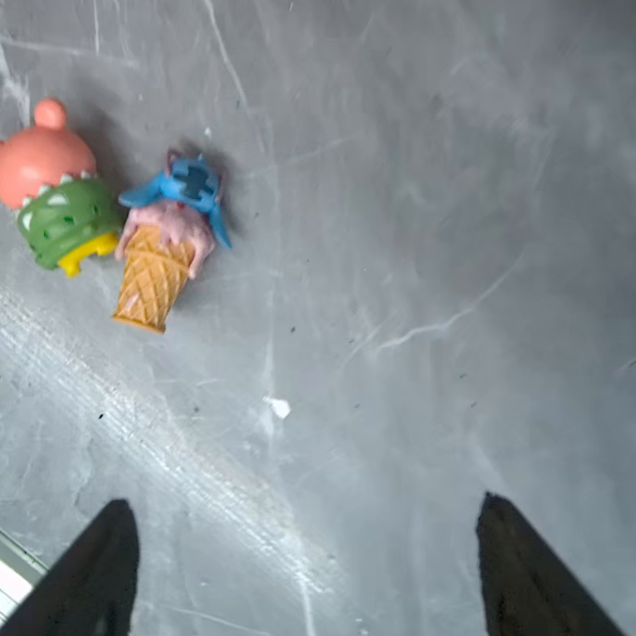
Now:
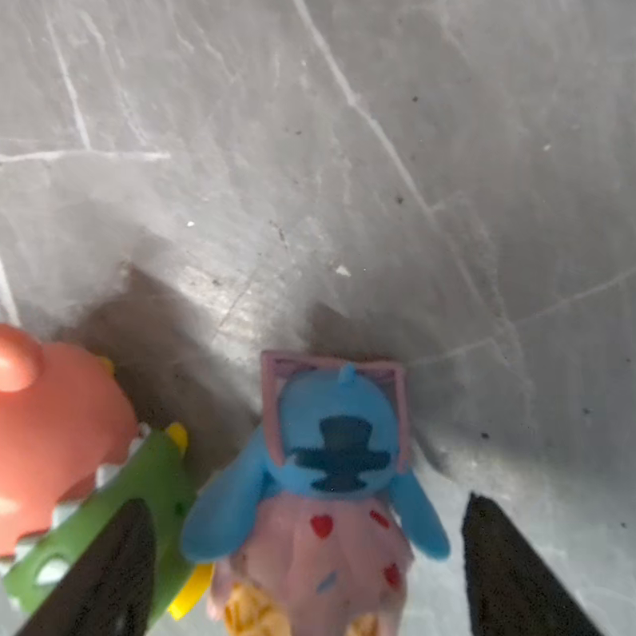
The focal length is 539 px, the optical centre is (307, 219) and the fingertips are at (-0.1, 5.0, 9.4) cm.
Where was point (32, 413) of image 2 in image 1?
[58, 140]
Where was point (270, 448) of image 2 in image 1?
[164, 174]
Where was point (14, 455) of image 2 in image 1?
[48, 156]
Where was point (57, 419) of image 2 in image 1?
[69, 146]
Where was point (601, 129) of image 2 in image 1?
[317, 91]
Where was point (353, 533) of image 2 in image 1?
[193, 214]
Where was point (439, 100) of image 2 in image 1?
[260, 67]
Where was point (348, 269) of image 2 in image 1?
[210, 131]
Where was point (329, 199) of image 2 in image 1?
[208, 99]
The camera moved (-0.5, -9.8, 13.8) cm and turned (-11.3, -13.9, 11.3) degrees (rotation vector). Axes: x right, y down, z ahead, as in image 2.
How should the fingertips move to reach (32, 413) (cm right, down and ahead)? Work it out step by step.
Same point in image 1: (58, 140)
Lens distortion: small
Corrected for the turn = (58, 140) rotated by (11.3, 13.9, -11.3) degrees = (176, 75)
Disparity in y = 75 - 413 = -338 px
Pixels from centre = 75 - 219 = -144 px
Depth = (focal length * move down - pixels from centre * move ahead) / disparity = (539 * (-9.8) - (-144) * 13.8) / (-338) = (-5282.2 - (-1987.2)) / (-338) = -3295 / (-338) = 9.7 cm
Right of the camera ≈ -5.0 cm
Down from the camera ≈ 3.3 cm
From the fingertips = (right, down, depth) - fingertips = (-5.0, 3.3, 9.7) - (-0.1, 5.0, 9.4) = (-4.9, -1.7, 0.3) cm
Between the fingers? maybe
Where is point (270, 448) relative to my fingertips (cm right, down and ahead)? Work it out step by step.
Same point in image 1: (164, 174)
Lens distortion: small
Corrected for the turn = (164, 174) rotated by (11.3, 13.9, -11.3) degrees = (279, 84)
Disparity in y = 84 - 448 = -364 px
Pixels from centre = 84 - 219 = -135 px
Depth = (focal length * move down - pixels from centre * move ahead) / disparity = (539 * (-9.8) - (-135) * 13.8) / (-364) = (-5282.2 - (-1863)) / (-364) = -3419.2 / (-364) = 9.4 cm
Right of the camera ≈ -0.6 cm
Down from the camera ≈ 3.7 cm
From the fingertips = (right, down, depth) - fingertips = (-0.6, 3.7, 9.4) - (-0.1, 5.0, 9.4) = (-0.5, -1.3, 0.0) cm
Between the fingers? maybe
